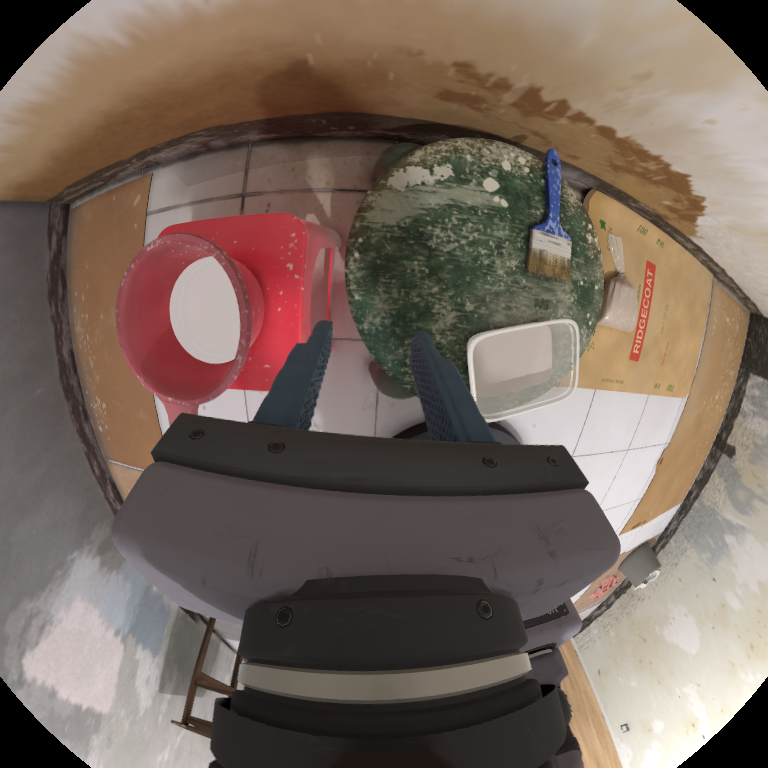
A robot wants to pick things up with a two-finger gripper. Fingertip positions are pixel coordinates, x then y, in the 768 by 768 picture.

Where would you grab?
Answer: [[535, 210], [563, 219]]

